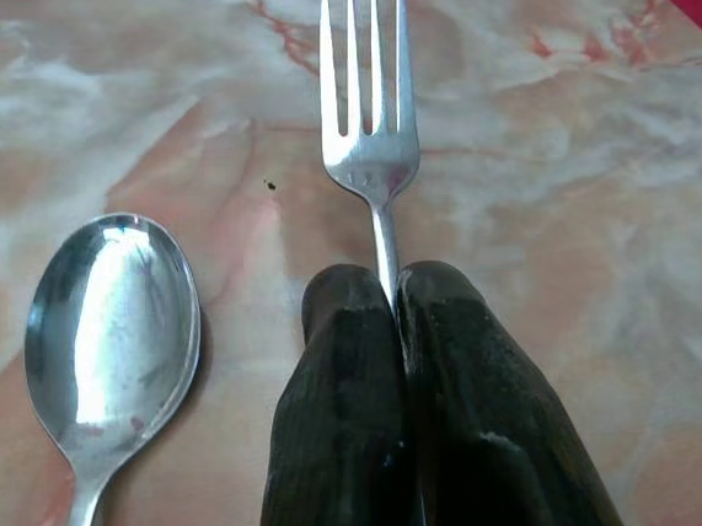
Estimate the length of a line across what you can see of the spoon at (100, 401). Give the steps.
Physical span ≈ 3.3 cm
Opposite edges: (32, 401), (182, 401)
Apparent span = 182 - 32 = 150 px
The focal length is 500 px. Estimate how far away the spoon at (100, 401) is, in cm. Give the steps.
Depth = focal length * physical span / apparent span = 500 * 3.3 / 150 = 11.0 cm
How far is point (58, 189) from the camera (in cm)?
15.0
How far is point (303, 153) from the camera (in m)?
0.160
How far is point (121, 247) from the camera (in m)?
0.131
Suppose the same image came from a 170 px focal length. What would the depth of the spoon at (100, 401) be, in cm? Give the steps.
Depth = focal length * physical span / apparent span = 170 * 3.3 / 150 = 3.7 cm
